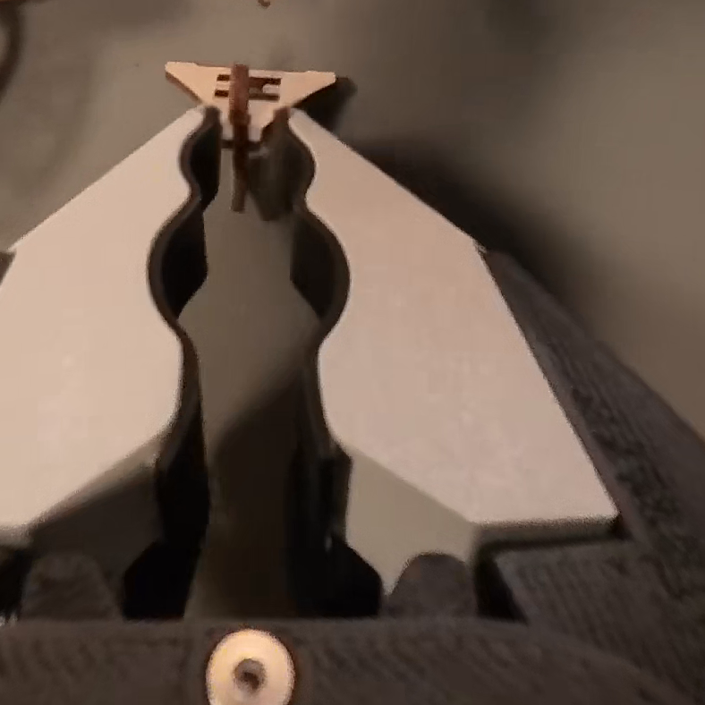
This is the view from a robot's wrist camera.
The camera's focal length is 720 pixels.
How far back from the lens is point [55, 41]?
155mm
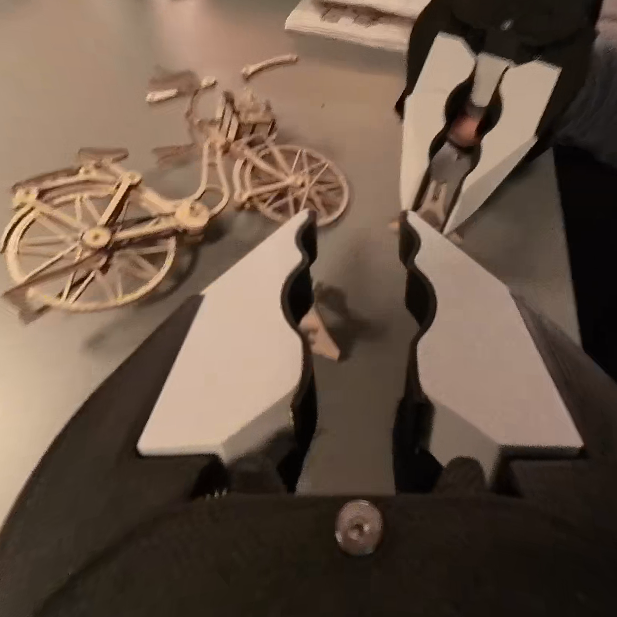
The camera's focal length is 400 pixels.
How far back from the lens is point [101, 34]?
373mm
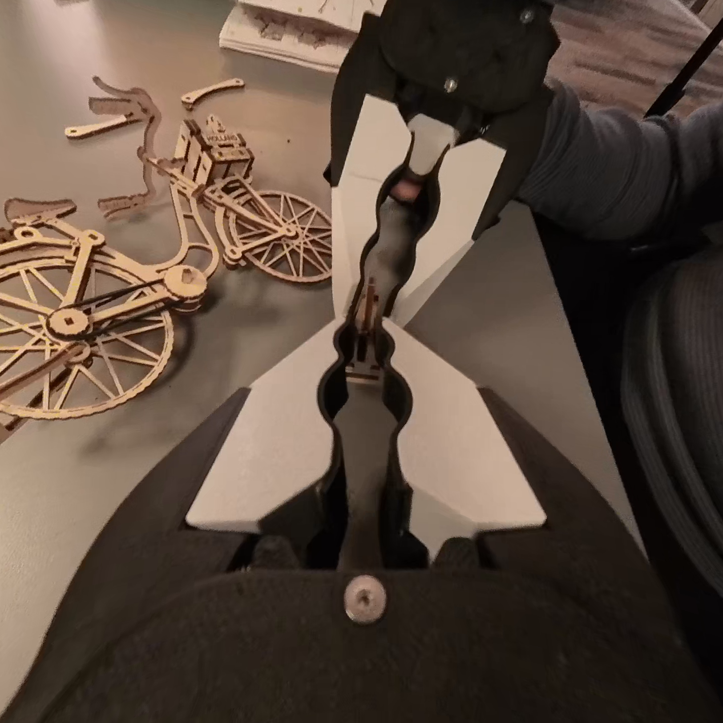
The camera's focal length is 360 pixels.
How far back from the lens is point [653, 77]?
2537mm
